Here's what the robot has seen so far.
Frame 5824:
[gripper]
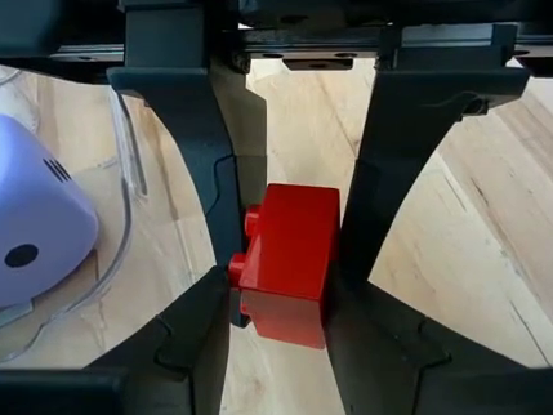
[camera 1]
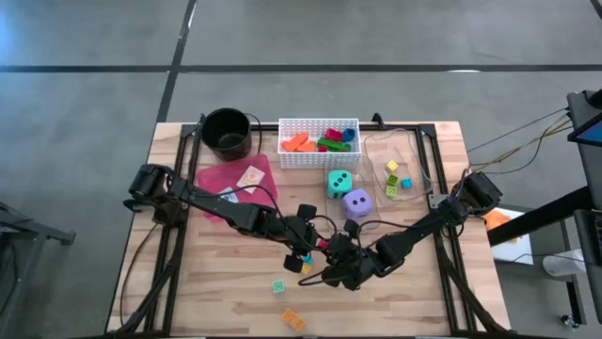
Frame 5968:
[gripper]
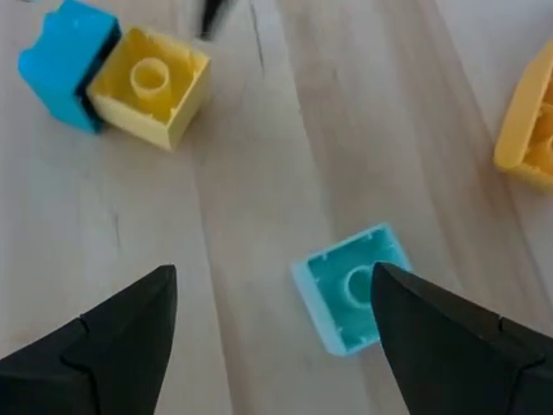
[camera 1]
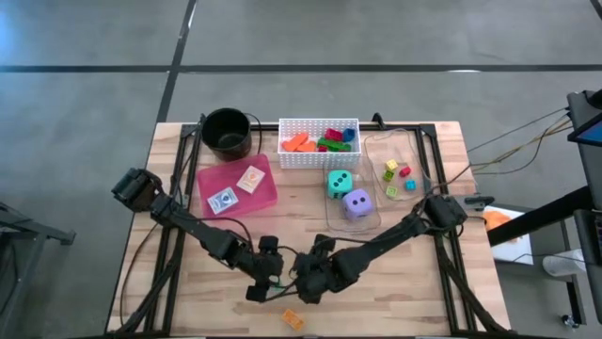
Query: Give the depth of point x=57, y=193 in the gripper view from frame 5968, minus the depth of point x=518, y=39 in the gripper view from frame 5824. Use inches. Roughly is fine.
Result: 2
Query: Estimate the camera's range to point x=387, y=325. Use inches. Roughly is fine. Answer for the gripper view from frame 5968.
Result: 4
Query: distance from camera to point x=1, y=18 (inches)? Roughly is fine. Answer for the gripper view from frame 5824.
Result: 4
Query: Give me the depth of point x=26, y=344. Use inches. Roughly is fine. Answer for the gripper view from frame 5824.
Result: 9
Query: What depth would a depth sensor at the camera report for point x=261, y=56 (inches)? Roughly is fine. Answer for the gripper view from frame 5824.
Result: 5
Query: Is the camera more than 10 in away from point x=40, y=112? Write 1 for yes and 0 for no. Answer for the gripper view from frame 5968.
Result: 0
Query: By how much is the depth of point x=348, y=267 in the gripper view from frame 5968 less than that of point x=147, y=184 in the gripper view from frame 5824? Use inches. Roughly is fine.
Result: 6
